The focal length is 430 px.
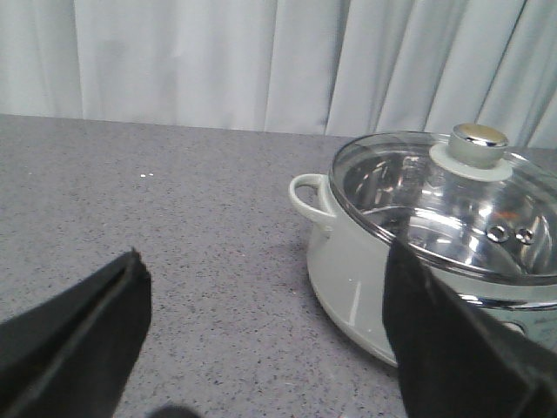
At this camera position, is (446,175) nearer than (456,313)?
No

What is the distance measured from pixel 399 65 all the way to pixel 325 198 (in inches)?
17.69

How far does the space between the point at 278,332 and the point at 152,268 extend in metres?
0.153

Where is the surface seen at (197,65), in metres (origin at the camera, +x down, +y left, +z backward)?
(-0.206, 0.135, -0.712)

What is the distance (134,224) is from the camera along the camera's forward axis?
1.695ft

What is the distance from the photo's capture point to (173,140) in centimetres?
71.6

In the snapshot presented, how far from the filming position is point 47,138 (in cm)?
67.5

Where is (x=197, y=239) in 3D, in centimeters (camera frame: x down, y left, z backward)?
(5.9, 9.7, -50.4)

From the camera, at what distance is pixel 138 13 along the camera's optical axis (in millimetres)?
656

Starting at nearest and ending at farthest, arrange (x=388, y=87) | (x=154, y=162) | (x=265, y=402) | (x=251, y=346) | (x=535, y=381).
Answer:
(x=535, y=381)
(x=265, y=402)
(x=251, y=346)
(x=154, y=162)
(x=388, y=87)

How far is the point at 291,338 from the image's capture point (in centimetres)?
39.8

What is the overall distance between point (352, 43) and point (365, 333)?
0.500 metres

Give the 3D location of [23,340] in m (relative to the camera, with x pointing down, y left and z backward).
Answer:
(0.024, 0.041, -0.070)

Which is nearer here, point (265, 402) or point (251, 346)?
point (265, 402)

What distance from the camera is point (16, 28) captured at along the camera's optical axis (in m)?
0.651

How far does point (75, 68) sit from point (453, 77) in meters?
0.639

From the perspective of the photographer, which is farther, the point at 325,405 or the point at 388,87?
the point at 388,87

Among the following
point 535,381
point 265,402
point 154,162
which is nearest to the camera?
point 535,381

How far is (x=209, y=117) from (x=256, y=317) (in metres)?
0.446

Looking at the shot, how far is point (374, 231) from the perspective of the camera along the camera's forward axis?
32.4cm

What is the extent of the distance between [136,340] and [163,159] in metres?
0.582

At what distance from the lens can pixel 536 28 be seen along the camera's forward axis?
71.9 centimetres

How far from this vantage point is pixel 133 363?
3.91 inches
